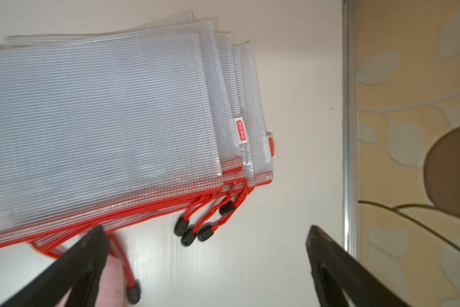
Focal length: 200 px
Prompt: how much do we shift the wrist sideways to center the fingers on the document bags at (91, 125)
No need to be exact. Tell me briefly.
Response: 122 mm to the left, roughly.

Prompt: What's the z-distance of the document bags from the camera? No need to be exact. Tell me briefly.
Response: 215 mm.

